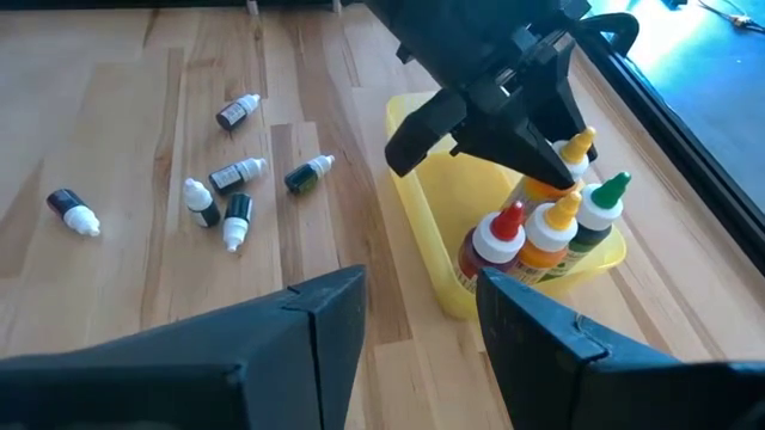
Sideways move to line up with the orange bottle near (551, 225), please. Answer in inches. right: 3.3 inches
Give the lateral move that would center the gripper on the white-capped bottle near (197, 197). Answer in inches. left: 6.1 inches
Relative to my gripper, is the small red bottle near (493, 244) on the left or the right? right
